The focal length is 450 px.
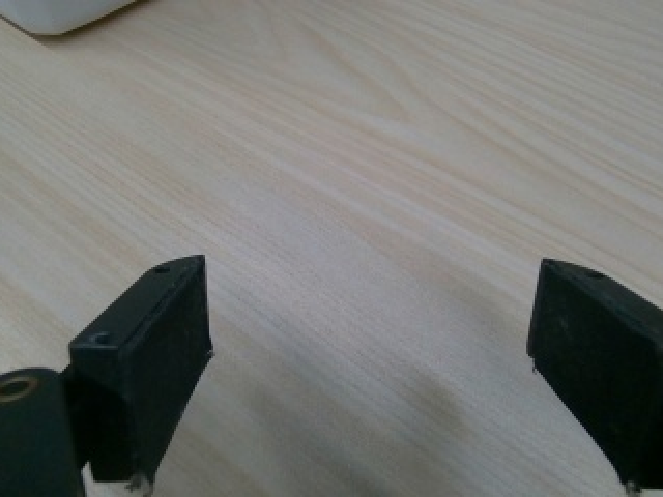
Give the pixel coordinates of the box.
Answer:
(59, 15)

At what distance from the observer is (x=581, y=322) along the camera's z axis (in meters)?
0.082

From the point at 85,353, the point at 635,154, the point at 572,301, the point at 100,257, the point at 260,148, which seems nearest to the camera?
the point at 85,353

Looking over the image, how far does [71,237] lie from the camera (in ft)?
0.436

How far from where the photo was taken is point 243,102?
168mm

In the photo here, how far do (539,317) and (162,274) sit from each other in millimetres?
77

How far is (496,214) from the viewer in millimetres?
155

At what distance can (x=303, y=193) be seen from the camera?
5.92 inches

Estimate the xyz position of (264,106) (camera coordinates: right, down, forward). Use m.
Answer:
(-0.025, -0.053, 0.168)

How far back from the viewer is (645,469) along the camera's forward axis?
2.68 inches

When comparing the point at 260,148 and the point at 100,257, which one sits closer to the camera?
the point at 100,257

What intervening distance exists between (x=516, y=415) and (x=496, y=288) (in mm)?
37

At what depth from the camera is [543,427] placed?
12.0cm

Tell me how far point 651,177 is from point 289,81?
0.144m

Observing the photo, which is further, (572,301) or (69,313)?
(69,313)

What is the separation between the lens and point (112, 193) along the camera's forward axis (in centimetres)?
14.2

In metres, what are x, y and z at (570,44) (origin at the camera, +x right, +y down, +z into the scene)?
(0.112, -0.096, 0.211)

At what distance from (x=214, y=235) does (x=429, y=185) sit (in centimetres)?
7.5
